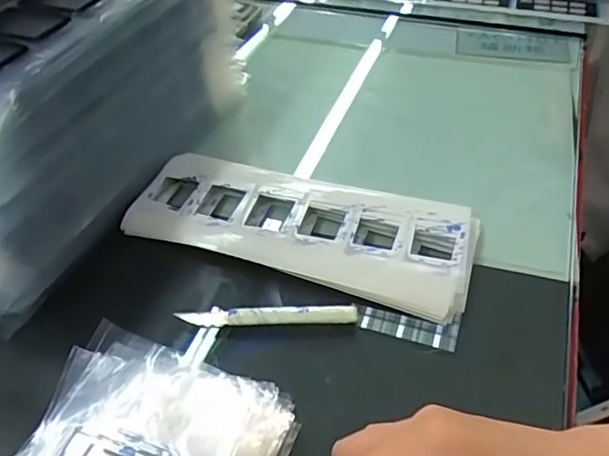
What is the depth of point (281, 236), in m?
0.40
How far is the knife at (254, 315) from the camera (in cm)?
34.7
